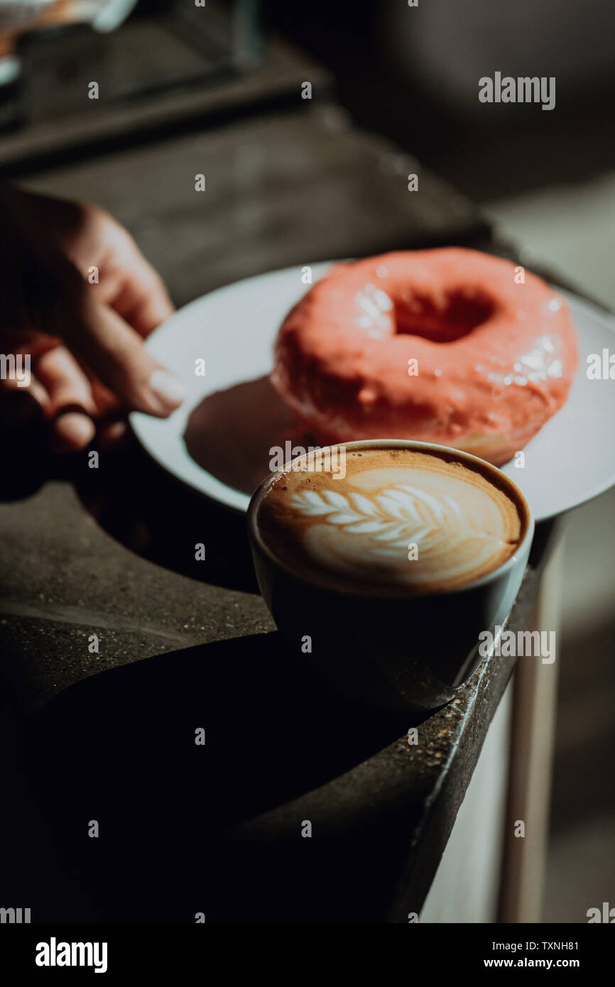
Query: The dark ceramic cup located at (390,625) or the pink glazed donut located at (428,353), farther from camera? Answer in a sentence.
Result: Between the dark ceramic cup located at (390,625) and the pink glazed donut located at (428,353), the object deeper in the scene is the pink glazed donut.
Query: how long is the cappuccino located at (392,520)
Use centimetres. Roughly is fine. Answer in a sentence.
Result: End to end, the cappuccino located at (392,520) spans about 8 centimeters.
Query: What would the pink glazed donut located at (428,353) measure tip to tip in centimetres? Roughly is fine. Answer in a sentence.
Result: The estimated length of the pink glazed donut located at (428,353) is 11 centimeters.
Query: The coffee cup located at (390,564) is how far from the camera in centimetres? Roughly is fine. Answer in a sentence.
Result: The coffee cup located at (390,564) has a depth from the camera of 41 centimeters.
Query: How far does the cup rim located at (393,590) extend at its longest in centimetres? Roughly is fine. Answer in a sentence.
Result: The true length of the cup rim located at (393,590), not its pixel size, is 9 centimeters.
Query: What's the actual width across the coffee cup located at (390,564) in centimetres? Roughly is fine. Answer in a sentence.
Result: The estimated width of the coffee cup located at (390,564) is 9 centimeters.
